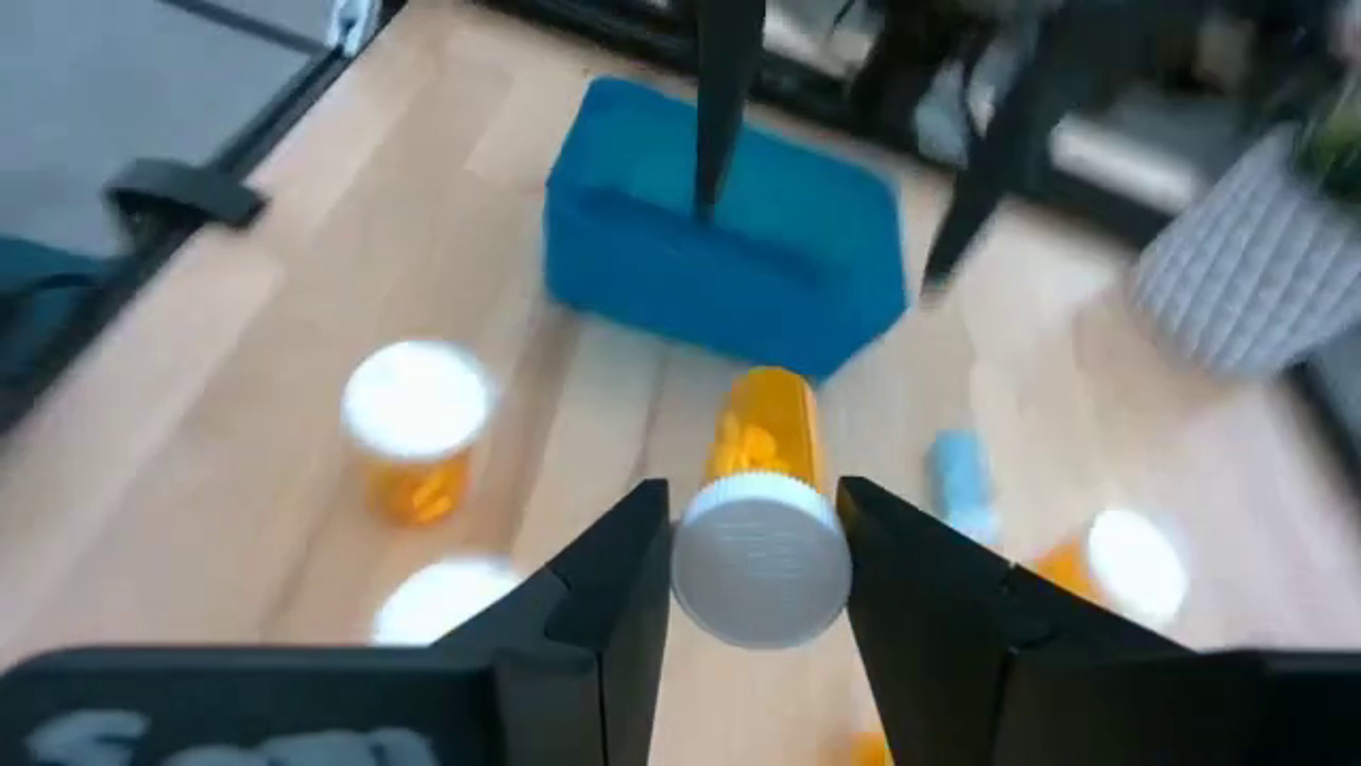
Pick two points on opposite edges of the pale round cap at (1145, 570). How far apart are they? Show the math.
Actual size ≈ 4.6 cm
Endpoints: (1088, 542), (1185, 591)
Apparent size = √((1185 − 1088)² + (591 − 542)²) = 109 px
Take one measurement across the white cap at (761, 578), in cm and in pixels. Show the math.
Actual size ≈ 2.5 cm
Endpoints: (761, 473), (761, 647)
Apparent size = 647 − 473 = 174 px
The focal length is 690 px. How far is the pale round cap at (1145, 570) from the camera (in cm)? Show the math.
Distance from the camera = focal length × actual size ÷ apparent size = 690 × 4.6 ÷ 109 = 29.1 cm
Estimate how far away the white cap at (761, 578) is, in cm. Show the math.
Distance from the camera = focal length × actual size ÷ apparent size = 690 × 2.5 ÷ 174 = 9.9 cm
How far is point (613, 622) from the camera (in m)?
0.06
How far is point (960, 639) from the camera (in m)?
0.07
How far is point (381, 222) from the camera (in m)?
0.36
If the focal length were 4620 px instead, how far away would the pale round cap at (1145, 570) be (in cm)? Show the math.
Distance from the camera = focal length × actual size ÷ apparent size = 4620 × 4.6 ÷ 109 = 195.0 cm
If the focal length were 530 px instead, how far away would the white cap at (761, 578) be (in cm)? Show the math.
Distance from the camera = focal length × actual size ÷ apparent size = 530 × 2.5 ÷ 174 = 7.6 cm
